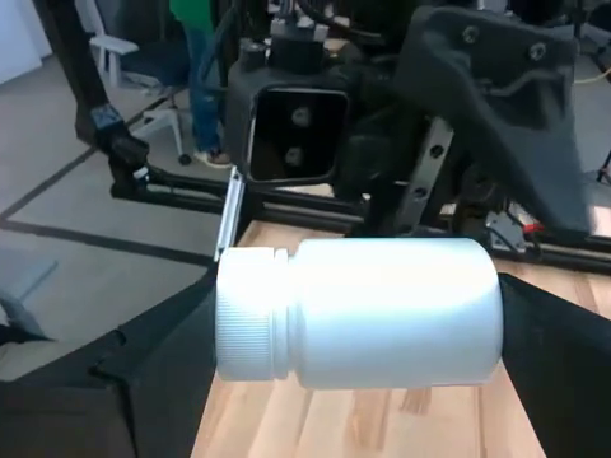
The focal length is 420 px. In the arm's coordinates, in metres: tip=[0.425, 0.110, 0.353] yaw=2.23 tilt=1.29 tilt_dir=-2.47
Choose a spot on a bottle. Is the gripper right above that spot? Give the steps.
Bottle: at (364, 312)
Where the gripper would land: (368, 297)
Error right in the picture ≈ -0.002 m
Error up in the picture ≈ -0.011 m
Picture right, in the arm's axes = (cos(yaw), sin(yaw)) = (cos(2.23), sin(2.23)) = (-0.612, 0.790)
Picture up, in the arm's axes = (-sin(yaw), cos(yaw)) = (-0.790, -0.612)
Move = error right × picture right + error up × picture up = -0.002 × (-0.612, 0.790) + (-0.011) × (-0.790, -0.612) = (0.010, 0.005) m
Goal = tip + move = (0.425, 0.110) + (0.010, 0.005) = (0.435, 0.115) m
Length of the move = √(0.010² + 0.005²) = 0.011 m
Lined up (within 0.02 m)? 0.011 < 0.02, so yes
